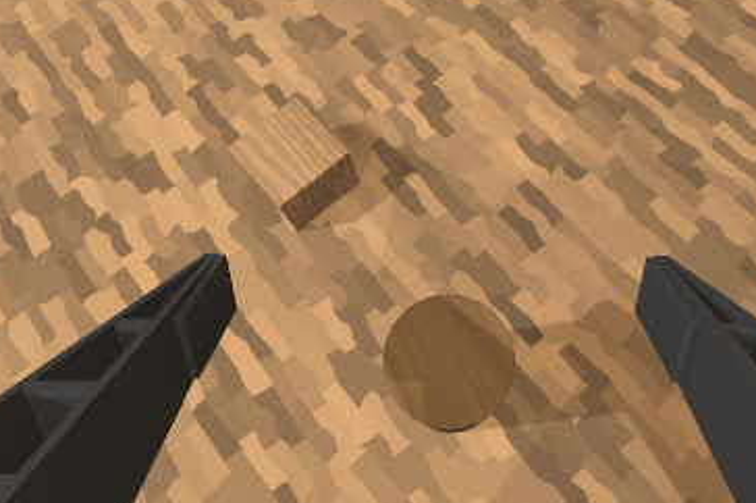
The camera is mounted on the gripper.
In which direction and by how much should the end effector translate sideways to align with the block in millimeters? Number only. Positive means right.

-65

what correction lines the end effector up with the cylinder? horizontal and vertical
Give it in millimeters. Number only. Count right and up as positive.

[5, -37]

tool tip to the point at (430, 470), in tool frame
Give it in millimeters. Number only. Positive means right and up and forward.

[-1, -121, 39]

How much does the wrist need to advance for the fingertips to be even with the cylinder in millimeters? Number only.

12

